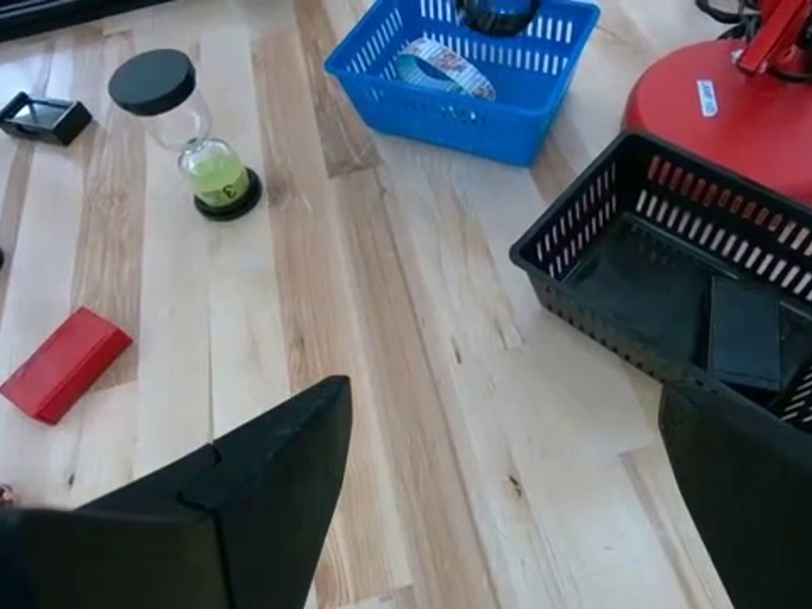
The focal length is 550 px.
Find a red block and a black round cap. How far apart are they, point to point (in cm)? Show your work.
Red block: at (46, 386), depth ~ 30.0 cm
Black round cap: at (153, 83), depth ~ 29.4 cm
Gap across the image ~ 17.5 cm
Depth gap = 30.0 - 29.4 = 0.6 cm
Straight-line distance = sqrt(gap across the image**2 + depth gap**2) = sqrt(17.5**2 + 0.6**2) = 17.5 cm
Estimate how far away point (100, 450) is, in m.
0.295
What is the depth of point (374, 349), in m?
0.310
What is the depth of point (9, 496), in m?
0.278
